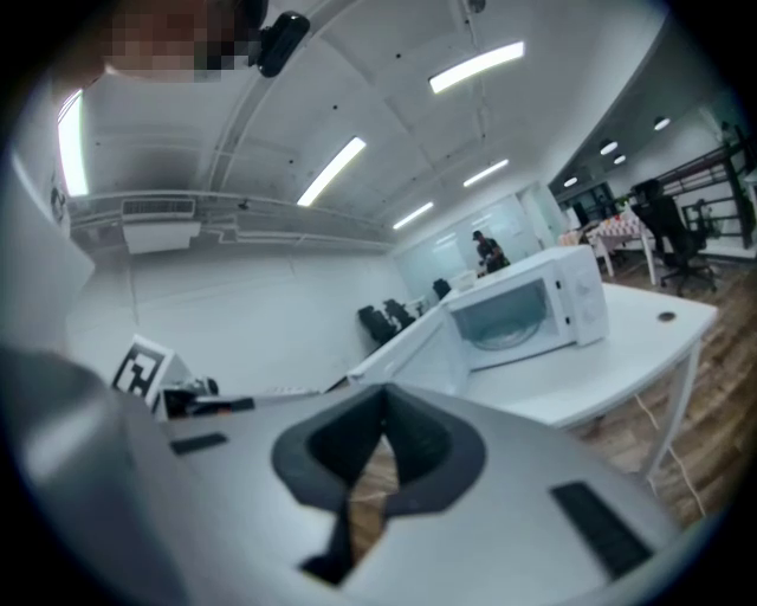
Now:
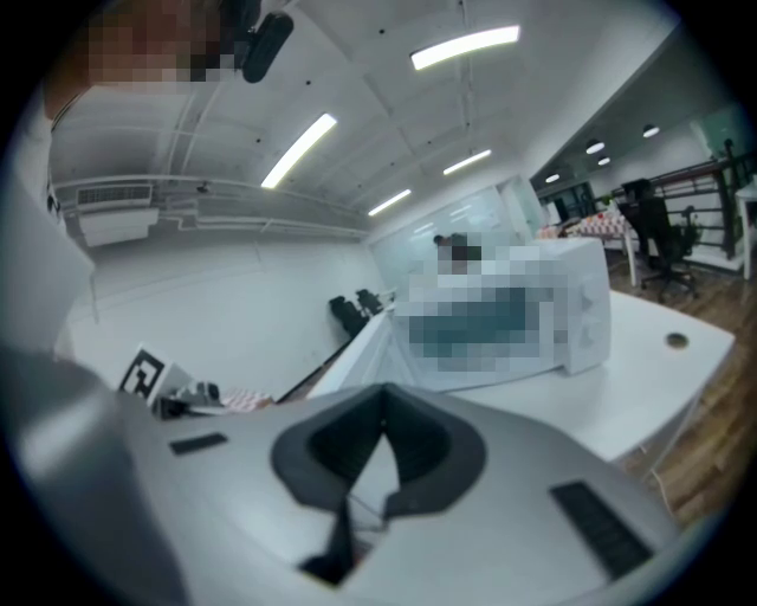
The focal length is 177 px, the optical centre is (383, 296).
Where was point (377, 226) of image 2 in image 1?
[402, 239]
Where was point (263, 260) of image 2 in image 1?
[296, 272]
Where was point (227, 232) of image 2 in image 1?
[263, 246]
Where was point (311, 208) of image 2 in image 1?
[339, 224]
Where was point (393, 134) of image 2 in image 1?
[414, 150]
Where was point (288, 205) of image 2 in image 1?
[319, 221]
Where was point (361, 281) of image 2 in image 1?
[387, 291]
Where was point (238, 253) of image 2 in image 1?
[274, 265]
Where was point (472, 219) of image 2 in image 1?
[493, 228]
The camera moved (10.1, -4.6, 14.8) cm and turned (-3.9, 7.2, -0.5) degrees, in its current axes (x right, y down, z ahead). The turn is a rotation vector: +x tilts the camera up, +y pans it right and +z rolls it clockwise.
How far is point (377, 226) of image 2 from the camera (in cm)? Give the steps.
Match in image 1: (402, 239)
Lens distortion: small
With the camera's turn undone = (402, 239) rotated by (3.9, -7.2, 0.5) degrees = (380, 226)
Shift in x = 380 - 377 = 3 px, too small to triangulate
Depth ≈ 581.8 cm
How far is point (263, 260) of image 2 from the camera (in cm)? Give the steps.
Match in image 1: (296, 272)
Lens distortion: too large to triangulate
Depth ≈ 291.0 cm
